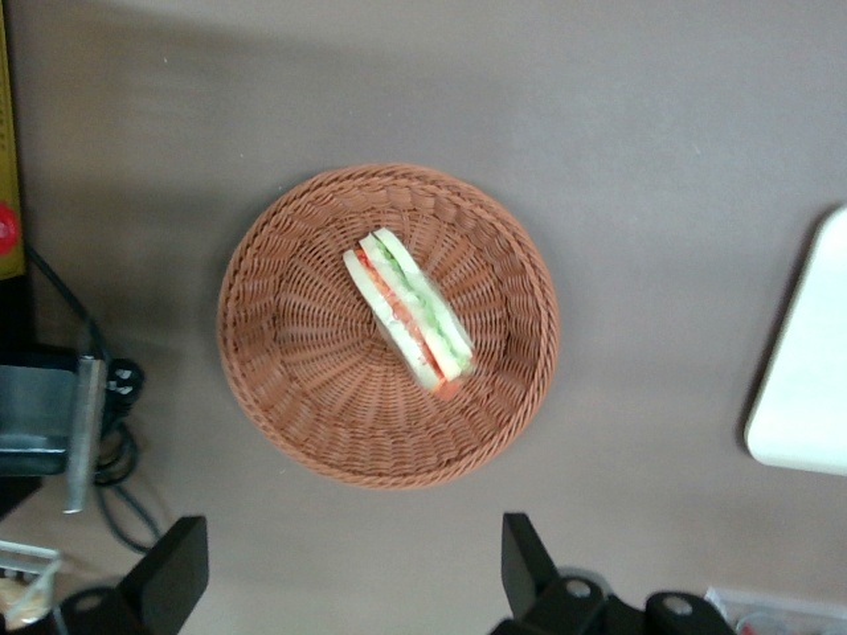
Prompt: The basket located at (305, 382): how wide (inches)?
Response: 11.5 inches

Prompt: Checking: how far is the tray located at (806, 382) from my camera right now (inches)?
Response: 20.1 inches

Prompt: Which of these is closer to the viewer: the sandwich located at (408, 312) or the basket located at (305, 382)?
Response: The sandwich

